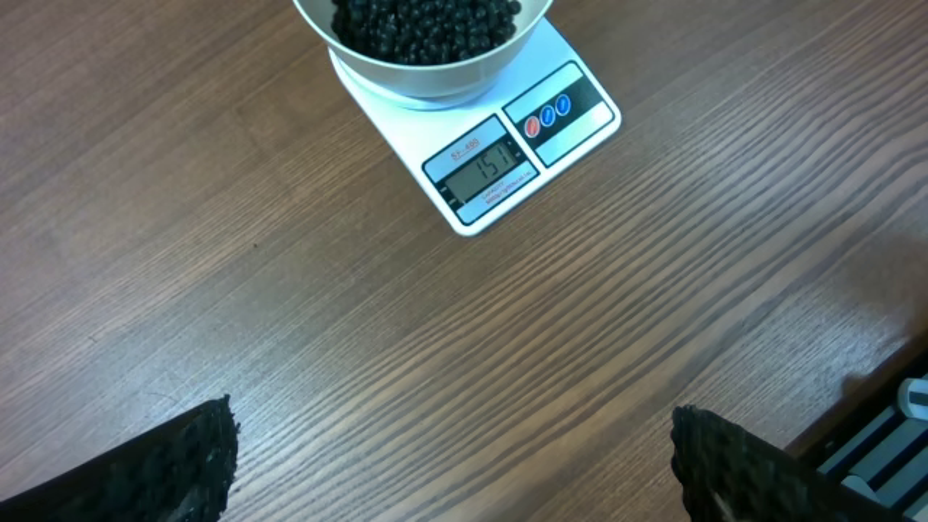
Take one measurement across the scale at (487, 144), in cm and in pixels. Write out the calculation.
Physical span ≈ 15.0 cm
Edge pixels: (396, 152), (556, 31)
Apparent span = √((556 - 396)² + (152 - 31)²) = 201 px
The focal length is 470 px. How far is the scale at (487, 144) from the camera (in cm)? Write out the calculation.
Depth = focal length × physical span / apparent span = 470 × 15.0 / 201 = 35.1 cm
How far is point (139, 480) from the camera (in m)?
0.069
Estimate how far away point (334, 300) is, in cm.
33.7
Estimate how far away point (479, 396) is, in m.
0.327
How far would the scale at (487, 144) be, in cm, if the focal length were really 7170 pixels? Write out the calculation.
Depth = focal length × physical span / apparent span = 7170 × 15.0 / 201 = 535.1 cm
